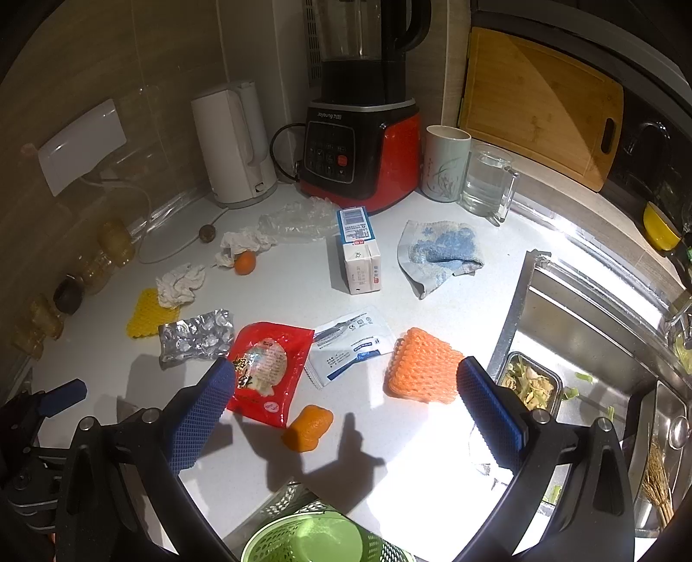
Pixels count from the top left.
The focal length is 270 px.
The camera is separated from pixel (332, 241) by 42.2 cm.
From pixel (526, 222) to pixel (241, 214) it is 58.1 cm.
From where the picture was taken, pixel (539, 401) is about 40.5 cm away.
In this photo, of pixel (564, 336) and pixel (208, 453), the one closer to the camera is pixel (208, 453).
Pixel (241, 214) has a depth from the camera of 49.7 cm.
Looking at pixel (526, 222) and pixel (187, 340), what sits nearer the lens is pixel (187, 340).
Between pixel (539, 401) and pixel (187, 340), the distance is 64.6 cm.
